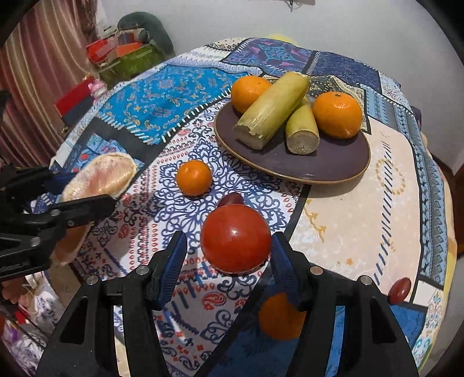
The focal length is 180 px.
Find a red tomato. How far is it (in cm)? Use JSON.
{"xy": [235, 235], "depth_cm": 10.3}
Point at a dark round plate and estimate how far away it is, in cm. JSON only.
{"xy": [337, 161], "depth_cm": 16.3}
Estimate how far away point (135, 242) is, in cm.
14.2
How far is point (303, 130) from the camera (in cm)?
15.2
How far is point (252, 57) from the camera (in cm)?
34.8
